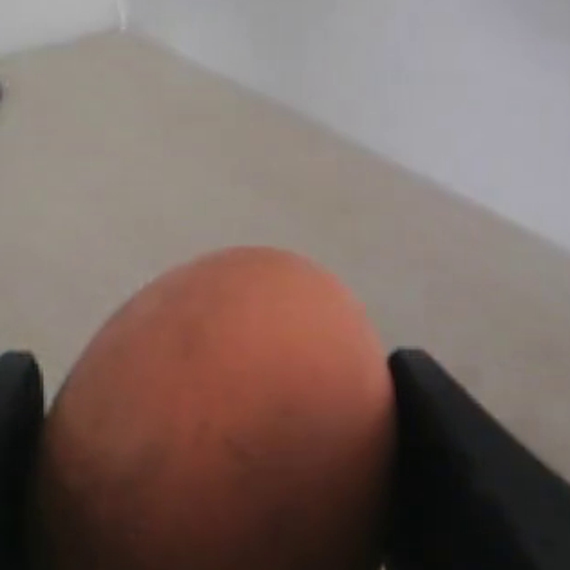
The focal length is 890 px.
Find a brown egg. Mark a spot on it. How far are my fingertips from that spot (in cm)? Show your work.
Where the fingertips would meet: at (214, 414), depth: about 12.0 cm
Brown egg: at (210, 496), depth: about 8.6 cm
Forward = object depth - fingertip depth = 8.6 - 12.0 = -3.4 cm
Right of the fingertips: about 0.0 cm
Down from the fingertips: about -0.1 cm
Straight-line distance = sqrt(forward^2 + right^2 + down^2) = sqrt((-3.4)^2 + 0.0^2 + (-0.1)^2) = 3.4 cm
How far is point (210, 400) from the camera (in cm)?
9.1
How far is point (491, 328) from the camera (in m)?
0.49
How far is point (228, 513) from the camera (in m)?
0.09
